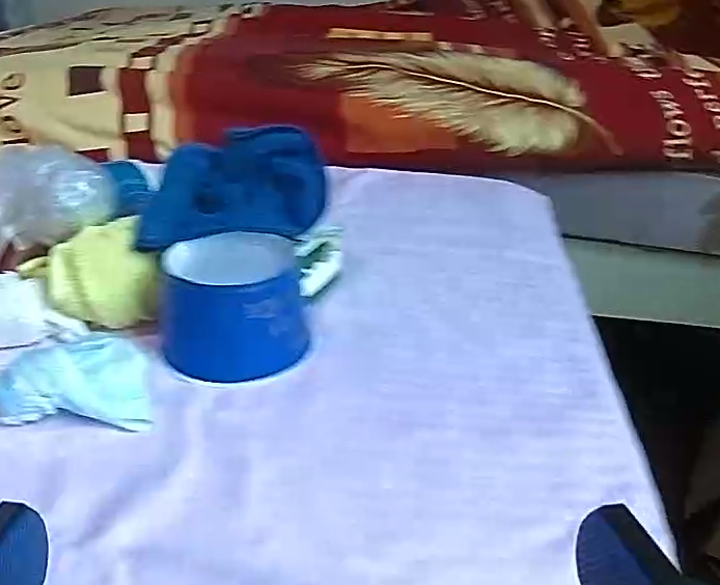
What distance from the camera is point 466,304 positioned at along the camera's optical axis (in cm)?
38.0

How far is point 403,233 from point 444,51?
13.25 inches

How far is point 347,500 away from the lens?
9.25 inches

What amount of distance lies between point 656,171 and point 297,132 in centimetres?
45.1

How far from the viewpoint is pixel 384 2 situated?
70.20 inches

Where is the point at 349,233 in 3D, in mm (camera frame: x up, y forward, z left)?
(43, 469, 8)

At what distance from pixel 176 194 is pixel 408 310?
0.483 feet

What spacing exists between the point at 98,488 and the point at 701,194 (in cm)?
66.9

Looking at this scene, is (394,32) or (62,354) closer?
(62,354)

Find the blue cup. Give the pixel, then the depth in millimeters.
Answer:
(234, 307), 288 millimeters

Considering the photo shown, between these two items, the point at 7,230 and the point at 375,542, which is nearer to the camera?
the point at 375,542

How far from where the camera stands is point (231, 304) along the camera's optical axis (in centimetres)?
28.7

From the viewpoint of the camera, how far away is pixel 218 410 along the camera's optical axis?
0.925 ft

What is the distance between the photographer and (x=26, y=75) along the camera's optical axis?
0.650 metres

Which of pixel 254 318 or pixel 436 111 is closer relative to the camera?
pixel 254 318

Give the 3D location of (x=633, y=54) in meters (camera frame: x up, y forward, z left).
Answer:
(0.421, 0.995, -0.486)

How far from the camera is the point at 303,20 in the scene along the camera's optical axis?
1.037m

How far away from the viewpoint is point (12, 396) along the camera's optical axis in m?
0.252
